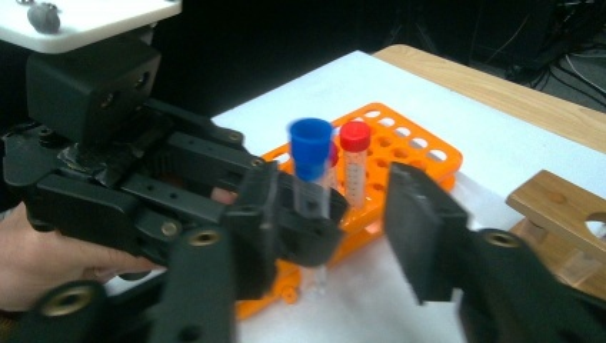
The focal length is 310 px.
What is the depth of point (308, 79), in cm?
51.2
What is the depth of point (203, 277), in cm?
5.7
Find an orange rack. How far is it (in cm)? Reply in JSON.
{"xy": [402, 143], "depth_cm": 29.3}
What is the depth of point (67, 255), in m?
0.129
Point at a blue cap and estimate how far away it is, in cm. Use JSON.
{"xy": [310, 130], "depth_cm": 11.0}
